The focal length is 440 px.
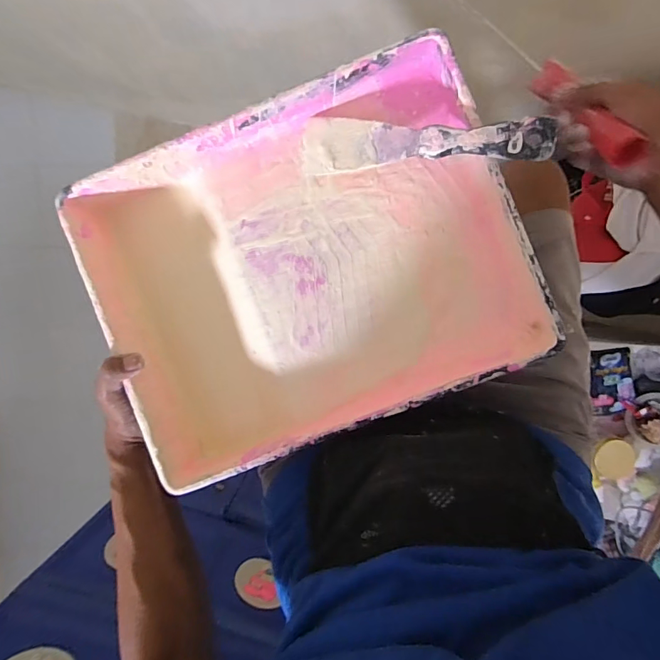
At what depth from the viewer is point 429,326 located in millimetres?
383

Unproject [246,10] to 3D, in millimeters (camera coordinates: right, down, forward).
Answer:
(-204, -784, 1079)

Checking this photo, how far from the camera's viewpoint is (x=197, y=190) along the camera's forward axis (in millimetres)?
419

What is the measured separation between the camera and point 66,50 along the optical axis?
1.505 metres

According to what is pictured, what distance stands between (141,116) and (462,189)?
83.30 inches

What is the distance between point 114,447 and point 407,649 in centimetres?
29.3

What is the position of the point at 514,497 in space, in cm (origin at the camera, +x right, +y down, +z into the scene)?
(16.4, 14.8, 38.8)

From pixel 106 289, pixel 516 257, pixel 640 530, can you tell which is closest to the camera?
pixel 516 257

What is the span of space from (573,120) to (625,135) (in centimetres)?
5.1

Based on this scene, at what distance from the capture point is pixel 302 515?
0.423 metres

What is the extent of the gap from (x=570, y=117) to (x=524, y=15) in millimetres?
706

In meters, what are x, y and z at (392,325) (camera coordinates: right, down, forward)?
(0.056, -0.004, 0.389)

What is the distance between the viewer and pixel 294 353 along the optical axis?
40.8cm

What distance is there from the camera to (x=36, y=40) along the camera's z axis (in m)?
1.458

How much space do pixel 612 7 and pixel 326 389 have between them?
95.6cm

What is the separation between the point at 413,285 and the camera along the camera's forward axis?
1.262 feet

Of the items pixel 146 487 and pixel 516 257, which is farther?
pixel 146 487

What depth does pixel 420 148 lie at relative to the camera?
34.7cm

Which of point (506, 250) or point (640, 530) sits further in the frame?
point (640, 530)

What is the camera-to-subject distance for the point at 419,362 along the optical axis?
0.384 metres

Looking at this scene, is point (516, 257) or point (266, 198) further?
point (266, 198)

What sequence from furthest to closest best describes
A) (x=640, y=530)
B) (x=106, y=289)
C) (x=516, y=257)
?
(x=640, y=530), (x=106, y=289), (x=516, y=257)

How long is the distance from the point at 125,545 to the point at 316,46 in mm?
1176
